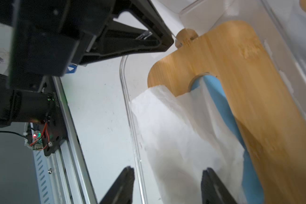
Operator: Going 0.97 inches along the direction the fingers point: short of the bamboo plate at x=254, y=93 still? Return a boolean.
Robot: True
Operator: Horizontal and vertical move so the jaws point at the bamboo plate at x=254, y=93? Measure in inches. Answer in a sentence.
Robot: I'd say 2.6 inches to the right and 1.2 inches up.
